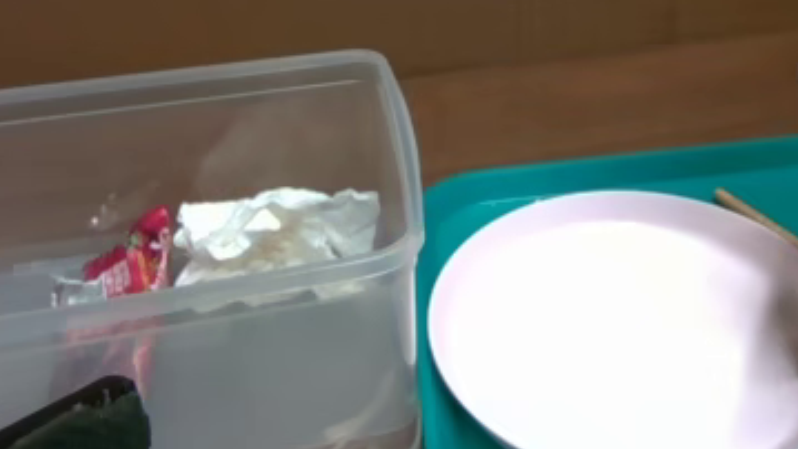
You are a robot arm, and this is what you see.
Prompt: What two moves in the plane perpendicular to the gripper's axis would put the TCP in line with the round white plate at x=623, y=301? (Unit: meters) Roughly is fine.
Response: right by 0.06; down by 0.15

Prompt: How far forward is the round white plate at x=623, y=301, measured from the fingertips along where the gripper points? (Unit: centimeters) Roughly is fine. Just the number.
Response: 22

